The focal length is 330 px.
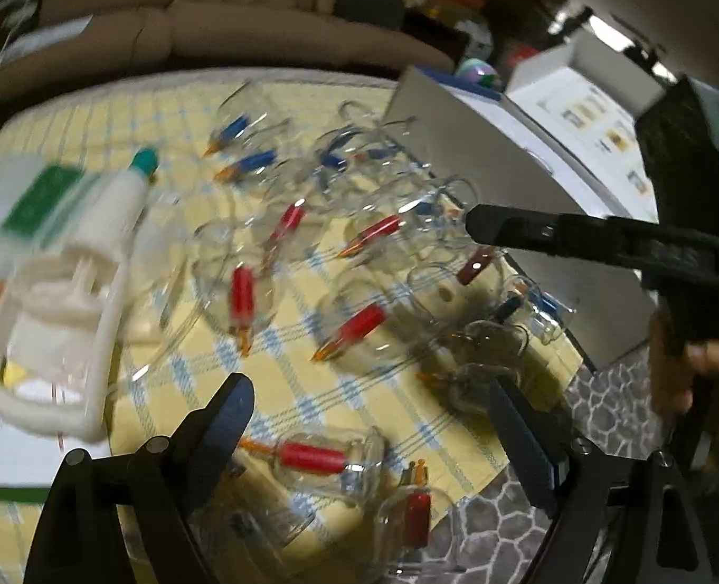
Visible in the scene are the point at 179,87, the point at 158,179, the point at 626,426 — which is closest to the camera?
the point at 158,179

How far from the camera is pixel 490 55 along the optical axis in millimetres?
1674

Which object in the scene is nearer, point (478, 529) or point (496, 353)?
point (478, 529)

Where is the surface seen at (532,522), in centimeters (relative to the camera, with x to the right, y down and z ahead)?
(12.4, 16.9, 16.8)

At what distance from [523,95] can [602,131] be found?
0.167 m

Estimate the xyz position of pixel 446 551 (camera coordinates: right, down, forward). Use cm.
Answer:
(5.1, 15.6, 14.4)

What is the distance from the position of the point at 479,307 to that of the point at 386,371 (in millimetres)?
117

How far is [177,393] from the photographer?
150mm

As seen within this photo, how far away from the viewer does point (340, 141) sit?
306 millimetres

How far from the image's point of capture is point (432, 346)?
22.9 centimetres

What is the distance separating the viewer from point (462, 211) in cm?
34.8

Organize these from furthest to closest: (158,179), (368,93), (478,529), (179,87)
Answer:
(368,93), (179,87), (158,179), (478,529)

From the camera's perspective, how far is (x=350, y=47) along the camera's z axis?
2.963ft

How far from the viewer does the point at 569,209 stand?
259 mm

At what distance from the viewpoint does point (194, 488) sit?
2.44 inches

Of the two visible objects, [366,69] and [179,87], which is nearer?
[179,87]

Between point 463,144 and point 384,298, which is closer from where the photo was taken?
point 384,298

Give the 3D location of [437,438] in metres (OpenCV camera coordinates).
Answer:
(0.049, 0.092, 0.186)

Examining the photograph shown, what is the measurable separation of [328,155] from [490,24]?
93.48 inches

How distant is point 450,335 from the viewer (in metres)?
0.240

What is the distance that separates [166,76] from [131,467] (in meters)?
0.507

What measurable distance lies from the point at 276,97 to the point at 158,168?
8.69 inches

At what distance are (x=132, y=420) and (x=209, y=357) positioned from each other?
0.196ft
